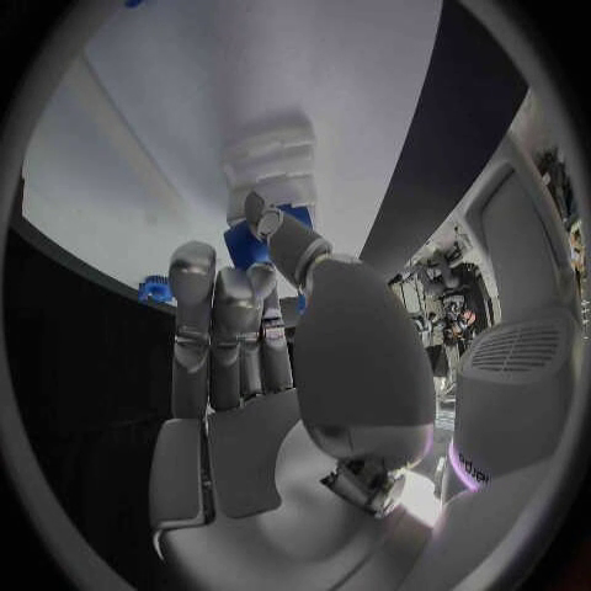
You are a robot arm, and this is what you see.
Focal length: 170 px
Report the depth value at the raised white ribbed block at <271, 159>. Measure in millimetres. Its depth is about 88 millimetres.
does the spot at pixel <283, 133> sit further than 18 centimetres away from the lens No.
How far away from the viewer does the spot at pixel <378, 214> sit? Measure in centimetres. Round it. It's 15 centimetres away.
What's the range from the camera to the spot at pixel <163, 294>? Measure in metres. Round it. It's roughly 0.22 metres from the lens.
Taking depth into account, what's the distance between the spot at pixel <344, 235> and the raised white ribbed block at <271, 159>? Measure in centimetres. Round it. 11 centimetres or so.
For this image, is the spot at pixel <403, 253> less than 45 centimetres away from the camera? Yes.
